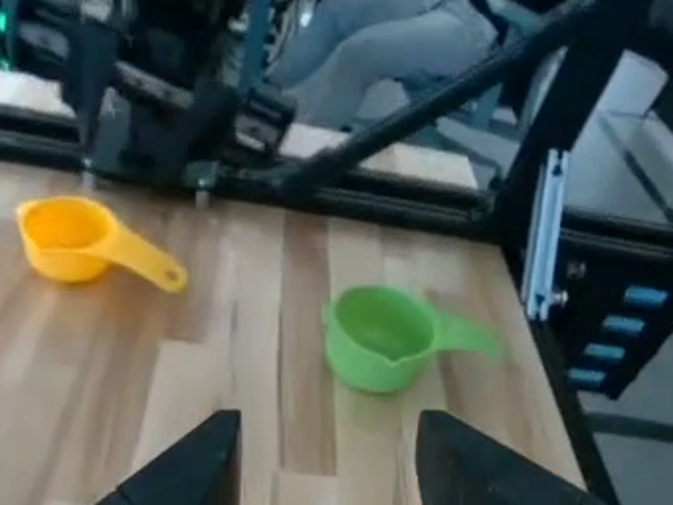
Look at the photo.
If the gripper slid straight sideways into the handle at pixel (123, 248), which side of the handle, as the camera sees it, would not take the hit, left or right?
left

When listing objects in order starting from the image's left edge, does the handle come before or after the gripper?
before

